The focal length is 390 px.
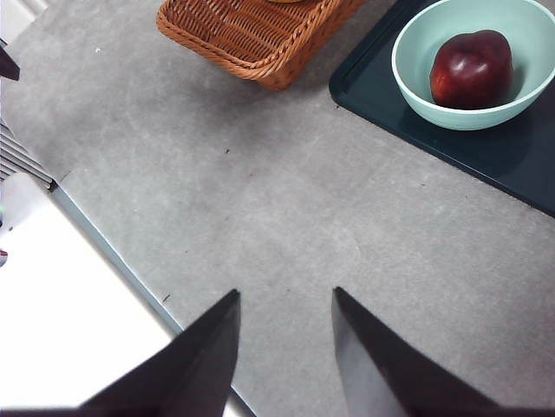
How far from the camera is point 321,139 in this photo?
0.377m

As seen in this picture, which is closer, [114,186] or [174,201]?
[174,201]

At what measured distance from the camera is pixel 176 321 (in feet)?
1.135

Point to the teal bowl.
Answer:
[425, 96]

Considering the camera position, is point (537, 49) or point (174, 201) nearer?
point (537, 49)

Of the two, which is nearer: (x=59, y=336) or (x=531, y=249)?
(x=531, y=249)

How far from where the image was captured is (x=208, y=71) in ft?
1.517

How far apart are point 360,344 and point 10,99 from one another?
0.656 m

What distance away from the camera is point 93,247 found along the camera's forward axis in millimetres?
409

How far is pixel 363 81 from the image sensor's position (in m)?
0.388

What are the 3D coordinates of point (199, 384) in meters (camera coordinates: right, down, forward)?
(-0.018, 0.037, 0.082)

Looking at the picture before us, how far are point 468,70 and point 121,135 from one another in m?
0.370

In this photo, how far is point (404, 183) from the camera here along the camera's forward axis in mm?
334

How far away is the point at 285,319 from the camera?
0.317m

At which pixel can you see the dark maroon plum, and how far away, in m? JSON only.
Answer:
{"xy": [470, 69], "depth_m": 0.295}

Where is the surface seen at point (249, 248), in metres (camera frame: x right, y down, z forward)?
(-0.032, 0.038, 0.352)

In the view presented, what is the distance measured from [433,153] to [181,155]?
253mm

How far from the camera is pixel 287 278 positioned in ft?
1.083

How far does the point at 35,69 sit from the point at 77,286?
37.0 cm
